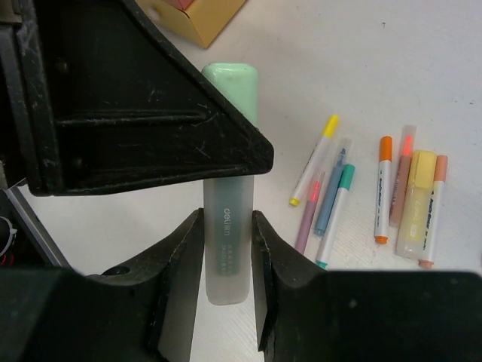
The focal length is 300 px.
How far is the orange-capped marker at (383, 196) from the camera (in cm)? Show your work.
Real size ≈ 12.2 cm
Edge pixels: (381, 244), (387, 137)
Size in pixels = √((387 − 381)² + (244 − 137)²) = 107 px
Distance from the camera = focal length × real size / size in pixels = 300 × 12.2 / 107 = 34.2 cm
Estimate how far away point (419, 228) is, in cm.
30.3
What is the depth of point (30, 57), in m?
0.08
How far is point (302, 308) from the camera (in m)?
0.04
